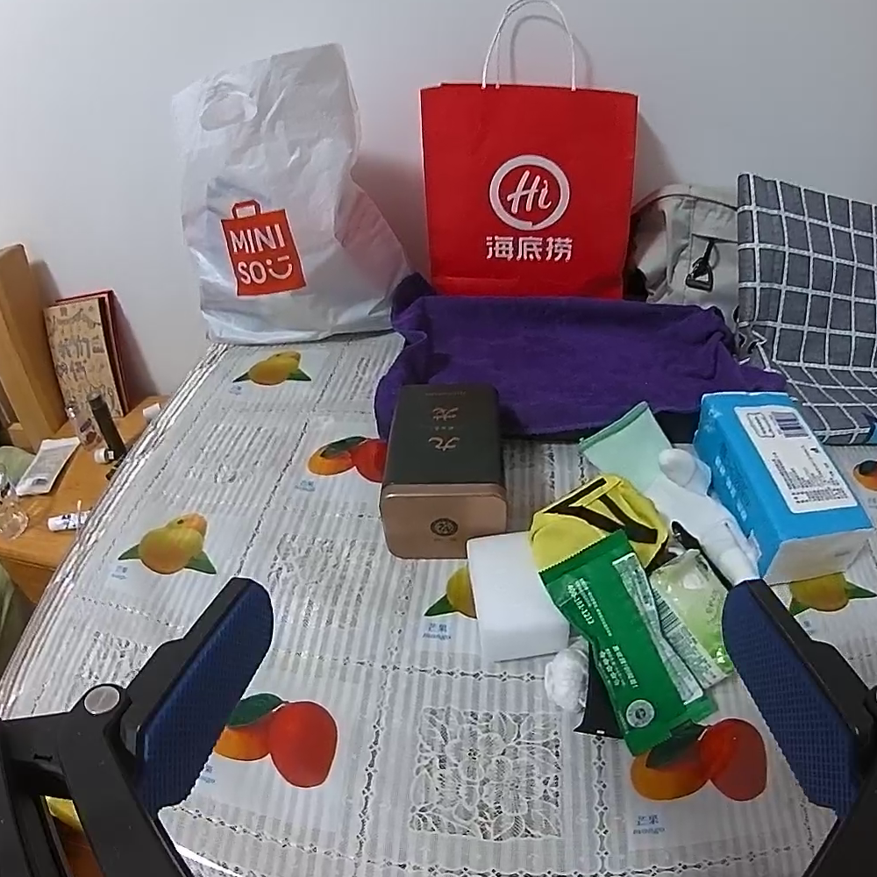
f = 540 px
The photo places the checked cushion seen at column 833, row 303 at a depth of 54 centimeters.
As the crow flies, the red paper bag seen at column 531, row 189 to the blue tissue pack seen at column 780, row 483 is 39 centimeters.
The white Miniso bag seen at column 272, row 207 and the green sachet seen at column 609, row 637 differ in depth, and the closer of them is the green sachet.
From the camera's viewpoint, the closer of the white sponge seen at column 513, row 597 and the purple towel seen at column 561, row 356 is the white sponge.
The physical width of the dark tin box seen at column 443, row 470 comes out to 8 centimeters.
